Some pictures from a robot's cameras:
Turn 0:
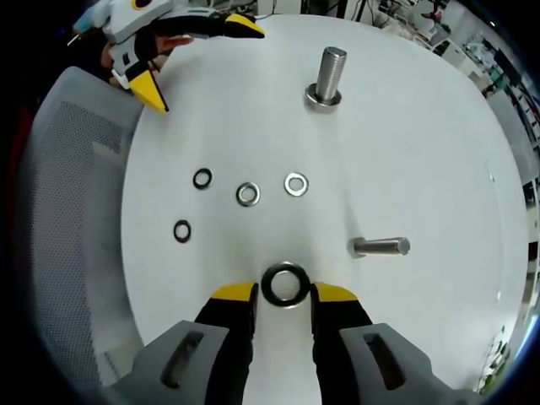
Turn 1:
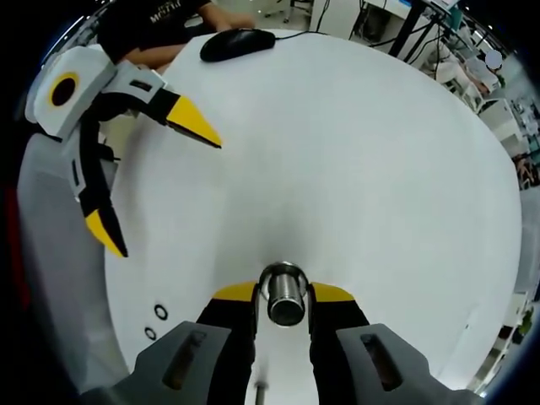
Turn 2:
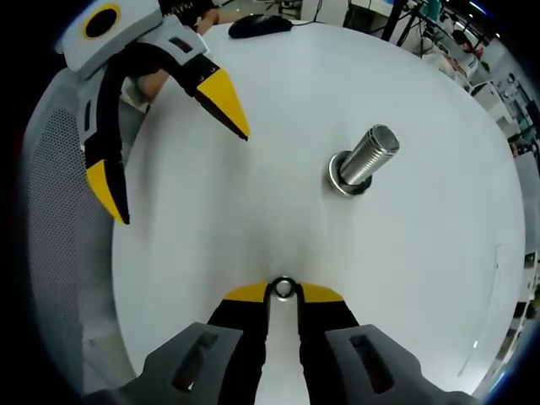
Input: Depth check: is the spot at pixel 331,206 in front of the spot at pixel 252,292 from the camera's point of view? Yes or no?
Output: no
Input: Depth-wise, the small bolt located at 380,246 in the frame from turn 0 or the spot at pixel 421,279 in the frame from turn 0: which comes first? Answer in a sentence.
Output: The small bolt located at 380,246 in the frame from turn 0 is the nearer one.
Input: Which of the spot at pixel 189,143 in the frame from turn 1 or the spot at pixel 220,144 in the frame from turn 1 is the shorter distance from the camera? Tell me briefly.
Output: The spot at pixel 220,144 in the frame from turn 1.
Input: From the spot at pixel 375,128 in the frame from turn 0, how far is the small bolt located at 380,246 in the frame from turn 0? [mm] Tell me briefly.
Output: Approximately 129mm.
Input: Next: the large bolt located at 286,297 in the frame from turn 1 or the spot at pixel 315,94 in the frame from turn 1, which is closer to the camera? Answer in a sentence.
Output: It's the large bolt located at 286,297 in the frame from turn 1.
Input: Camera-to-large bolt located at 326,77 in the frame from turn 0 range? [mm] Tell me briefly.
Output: Approximately 116mm.
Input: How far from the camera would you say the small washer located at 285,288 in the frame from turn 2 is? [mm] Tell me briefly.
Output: About 121mm from the camera.
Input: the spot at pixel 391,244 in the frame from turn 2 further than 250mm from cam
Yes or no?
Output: no
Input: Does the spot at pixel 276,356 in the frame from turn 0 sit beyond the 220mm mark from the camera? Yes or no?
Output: no
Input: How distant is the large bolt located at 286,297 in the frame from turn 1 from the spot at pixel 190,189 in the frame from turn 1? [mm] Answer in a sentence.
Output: It's about 129mm.
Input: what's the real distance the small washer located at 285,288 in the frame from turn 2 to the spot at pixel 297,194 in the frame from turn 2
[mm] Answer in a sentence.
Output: My estimate is 71mm.
